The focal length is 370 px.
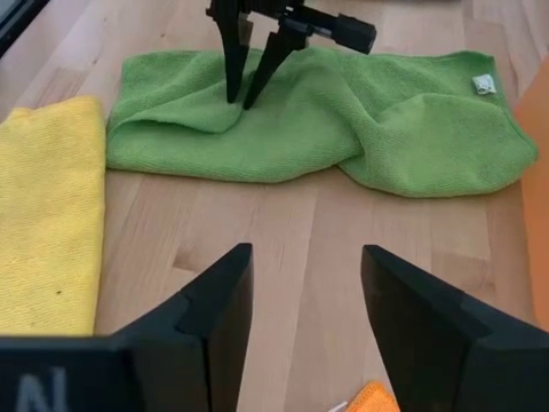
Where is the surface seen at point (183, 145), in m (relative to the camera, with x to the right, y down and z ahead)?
(-0.074, -0.049, 0.301)

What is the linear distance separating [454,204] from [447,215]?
14 millimetres

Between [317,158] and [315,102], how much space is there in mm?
63

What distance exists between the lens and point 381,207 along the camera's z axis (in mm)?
295

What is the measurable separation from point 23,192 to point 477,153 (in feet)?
1.196

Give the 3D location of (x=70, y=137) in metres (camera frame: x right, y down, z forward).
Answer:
(-0.156, -0.052, 0.279)

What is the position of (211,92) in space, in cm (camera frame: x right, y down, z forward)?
(-5.8, -10.3, 33.4)

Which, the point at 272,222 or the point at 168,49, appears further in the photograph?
the point at 168,49

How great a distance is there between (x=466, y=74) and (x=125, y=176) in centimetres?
34.5

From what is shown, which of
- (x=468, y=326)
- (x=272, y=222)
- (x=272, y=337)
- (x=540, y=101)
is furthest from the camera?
(x=540, y=101)

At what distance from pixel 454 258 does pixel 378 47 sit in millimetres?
250

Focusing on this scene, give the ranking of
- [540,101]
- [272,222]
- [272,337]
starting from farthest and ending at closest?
[540,101]
[272,222]
[272,337]

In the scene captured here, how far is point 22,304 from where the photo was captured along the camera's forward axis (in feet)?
0.730

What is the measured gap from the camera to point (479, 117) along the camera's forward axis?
0.339m

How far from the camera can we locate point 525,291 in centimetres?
26.9

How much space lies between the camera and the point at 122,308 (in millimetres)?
236

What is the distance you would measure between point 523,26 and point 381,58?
0.215 metres

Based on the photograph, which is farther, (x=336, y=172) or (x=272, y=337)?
(x=336, y=172)

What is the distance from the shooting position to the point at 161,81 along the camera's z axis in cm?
34.0

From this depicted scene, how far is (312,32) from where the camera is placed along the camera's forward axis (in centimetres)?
28.9

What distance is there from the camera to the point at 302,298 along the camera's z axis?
25.2 cm

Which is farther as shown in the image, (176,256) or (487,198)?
(487,198)

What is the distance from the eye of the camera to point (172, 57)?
354mm
